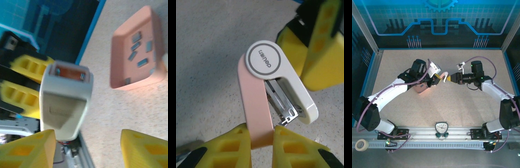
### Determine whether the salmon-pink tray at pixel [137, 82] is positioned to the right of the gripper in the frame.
Yes

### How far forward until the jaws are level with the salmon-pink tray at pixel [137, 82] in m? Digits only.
0.188

